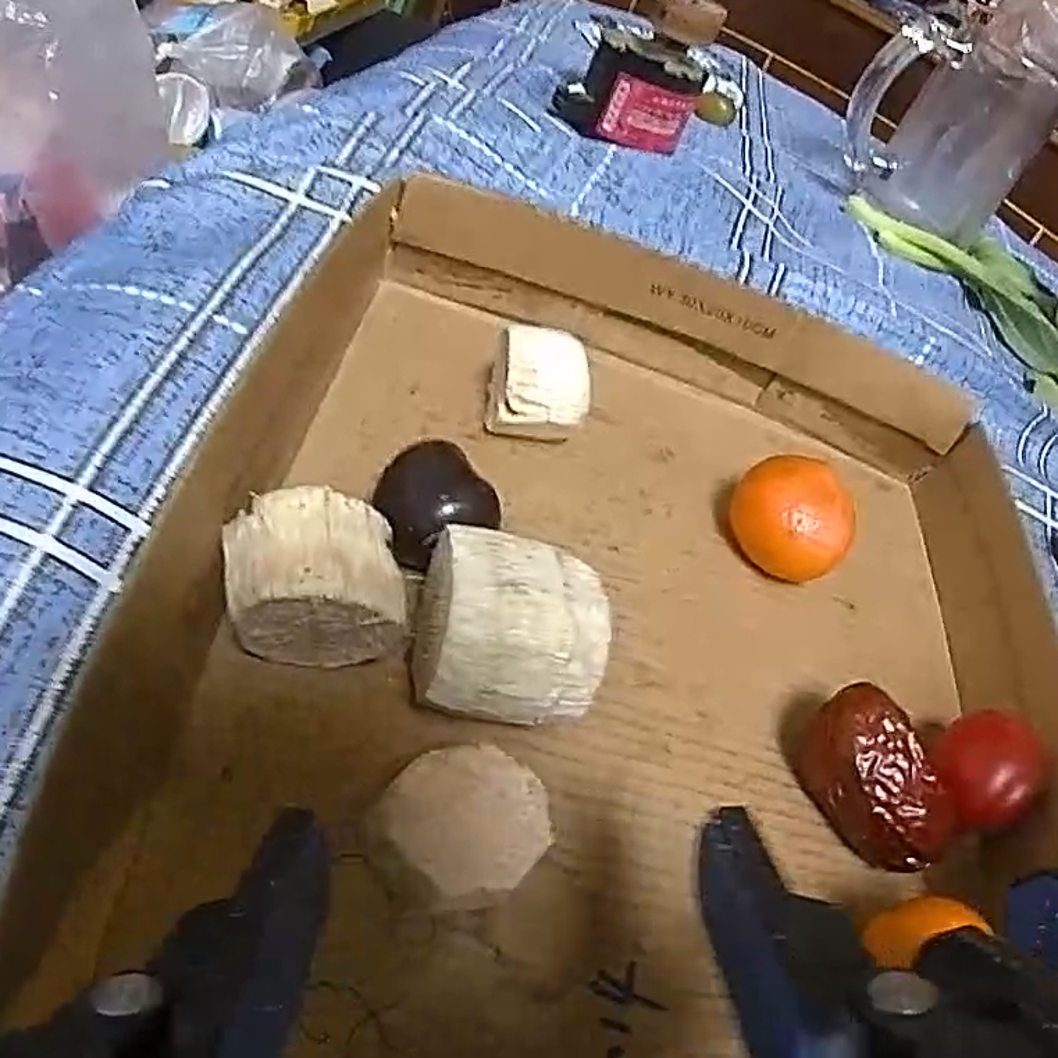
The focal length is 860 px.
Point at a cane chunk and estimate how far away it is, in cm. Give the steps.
Pixel: (462, 827)
Edge pixels: (403, 892), (520, 763)
Span in the image = √((520 − 403)² + (892 − 763)²) = 174 px
Actual span ≈ 2.9 cm
Distance = focal length × actual span ÷ span in the image = 860 × 2.9 ÷ 174 = 14.3 cm
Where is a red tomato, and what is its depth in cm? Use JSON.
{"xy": [993, 768], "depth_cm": 17.7}
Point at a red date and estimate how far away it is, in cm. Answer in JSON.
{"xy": [879, 775], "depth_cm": 16.5}
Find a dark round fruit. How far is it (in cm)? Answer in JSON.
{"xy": [435, 497], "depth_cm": 17.2}
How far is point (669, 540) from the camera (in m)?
0.215
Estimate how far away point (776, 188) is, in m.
0.417
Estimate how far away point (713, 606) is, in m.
0.206
